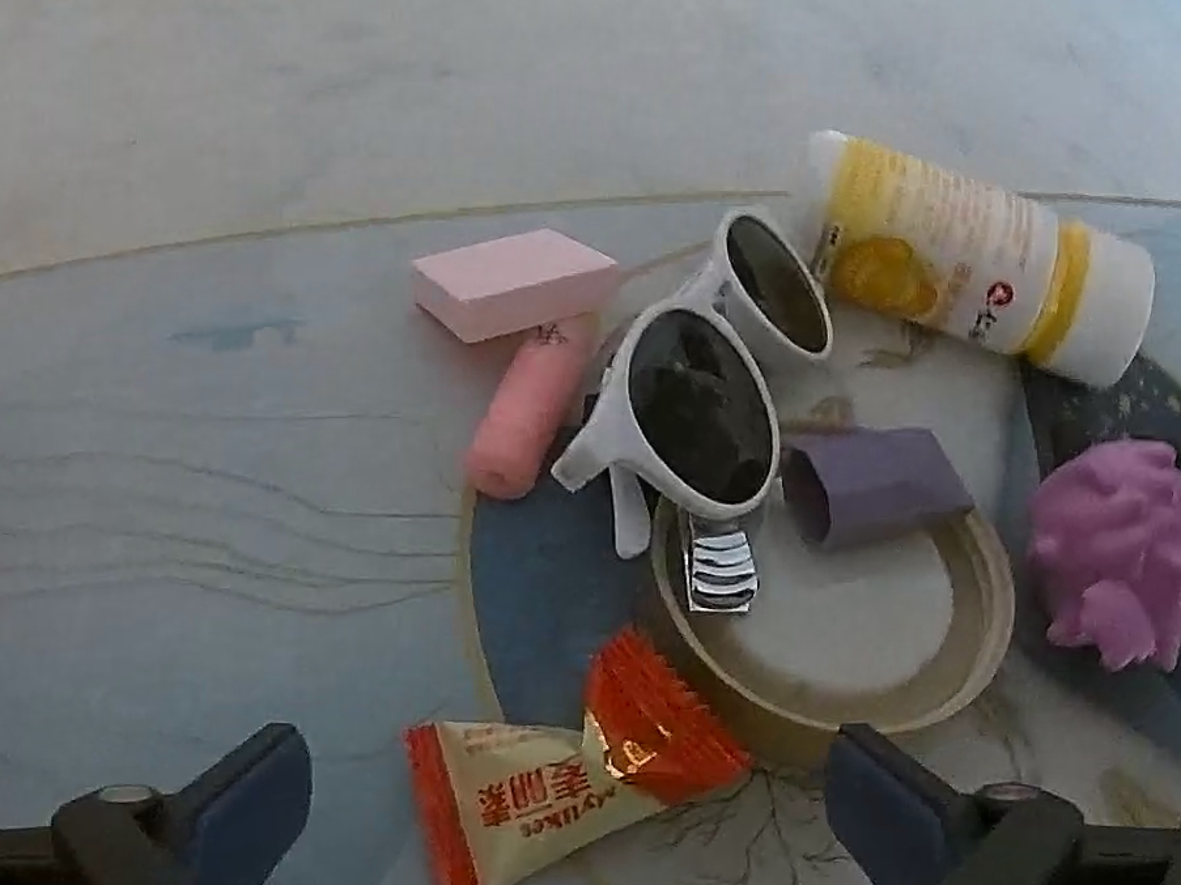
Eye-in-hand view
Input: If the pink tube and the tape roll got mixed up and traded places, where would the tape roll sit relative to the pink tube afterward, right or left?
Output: left
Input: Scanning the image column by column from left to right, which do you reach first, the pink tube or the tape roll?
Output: the pink tube
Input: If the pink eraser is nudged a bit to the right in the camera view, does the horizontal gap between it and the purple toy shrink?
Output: yes
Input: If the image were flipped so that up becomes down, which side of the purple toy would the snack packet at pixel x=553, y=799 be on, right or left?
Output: left
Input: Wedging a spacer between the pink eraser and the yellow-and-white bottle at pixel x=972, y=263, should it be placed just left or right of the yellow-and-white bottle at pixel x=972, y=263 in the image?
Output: left
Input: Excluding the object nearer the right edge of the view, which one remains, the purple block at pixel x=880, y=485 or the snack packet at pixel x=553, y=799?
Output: the snack packet
